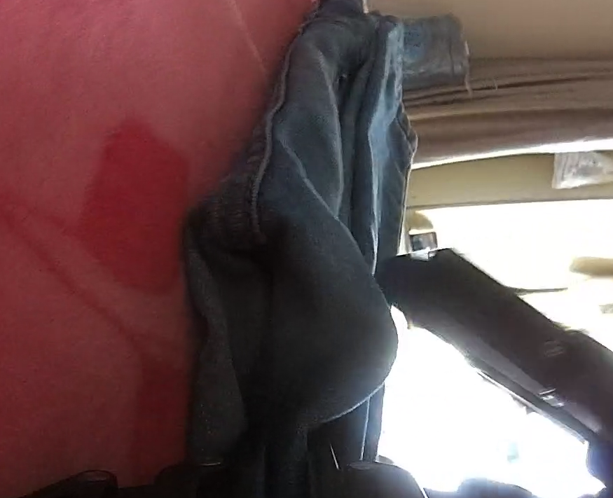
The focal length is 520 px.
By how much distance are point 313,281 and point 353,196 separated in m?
0.103

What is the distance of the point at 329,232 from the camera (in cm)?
14.6

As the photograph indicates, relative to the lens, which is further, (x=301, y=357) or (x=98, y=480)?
(x=301, y=357)

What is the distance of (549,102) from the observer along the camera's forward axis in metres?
1.602

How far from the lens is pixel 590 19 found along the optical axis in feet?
4.892

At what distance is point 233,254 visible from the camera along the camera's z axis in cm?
14.3

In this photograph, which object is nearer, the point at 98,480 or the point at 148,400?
the point at 98,480

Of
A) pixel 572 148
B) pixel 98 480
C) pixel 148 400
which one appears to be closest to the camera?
pixel 98 480

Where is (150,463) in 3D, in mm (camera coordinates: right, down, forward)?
(-39, 52, 117)

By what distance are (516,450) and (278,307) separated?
108.42 inches

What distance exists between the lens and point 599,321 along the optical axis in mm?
2258

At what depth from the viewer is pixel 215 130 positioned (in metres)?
0.168

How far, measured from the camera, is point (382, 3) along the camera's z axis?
5.185 feet

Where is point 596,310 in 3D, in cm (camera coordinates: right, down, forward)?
(139.9, 25.4, 223.7)

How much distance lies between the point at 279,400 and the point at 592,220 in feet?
6.724

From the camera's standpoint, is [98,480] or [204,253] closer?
[98,480]

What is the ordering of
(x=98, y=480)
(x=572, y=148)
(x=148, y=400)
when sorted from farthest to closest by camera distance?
(x=572, y=148) → (x=148, y=400) → (x=98, y=480)

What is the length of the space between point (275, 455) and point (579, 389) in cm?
10.3

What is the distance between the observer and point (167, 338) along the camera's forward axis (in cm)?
13.0

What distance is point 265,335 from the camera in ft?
0.457

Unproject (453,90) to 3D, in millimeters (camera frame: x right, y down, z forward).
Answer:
(467, -517, 1581)

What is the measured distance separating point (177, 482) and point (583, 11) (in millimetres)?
1896

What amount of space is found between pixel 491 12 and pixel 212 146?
1.707 meters
